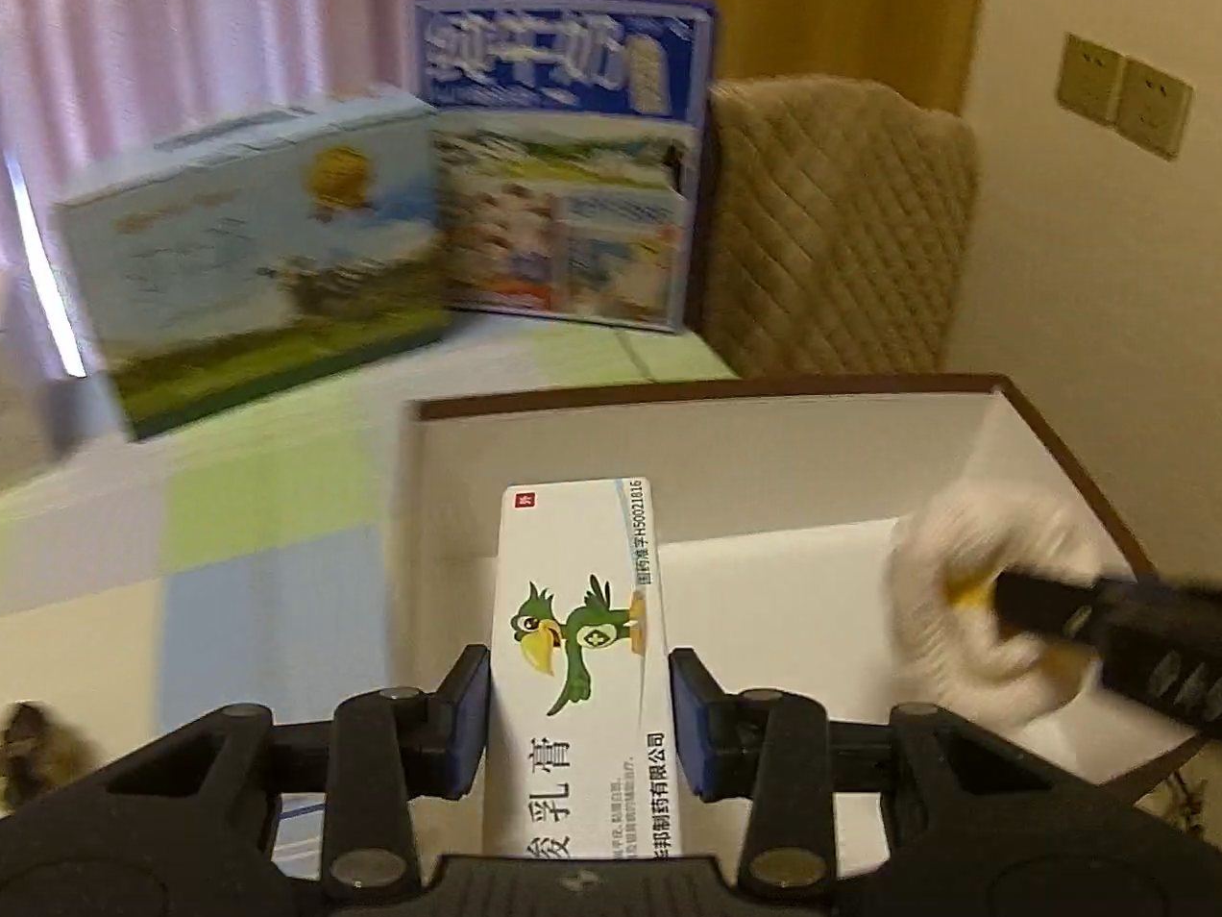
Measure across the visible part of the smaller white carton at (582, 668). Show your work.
Real size ≈ 3.4 cm
Edges: (492, 671), (665, 667)
Size in the image = √((665 − 492)² + (671 − 667)²) = 173 px
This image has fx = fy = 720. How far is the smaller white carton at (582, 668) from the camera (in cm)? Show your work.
Distance = focal length × real size / size in the image = 720 × 3.4 / 173 = 14.2 cm
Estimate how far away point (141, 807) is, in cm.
6.1
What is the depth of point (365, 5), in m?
1.056
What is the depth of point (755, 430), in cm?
37.7
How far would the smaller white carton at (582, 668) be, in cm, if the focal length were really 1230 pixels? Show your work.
Distance = focal length × real size / size in the image = 1230 × 3.4 / 173 = 24.2 cm
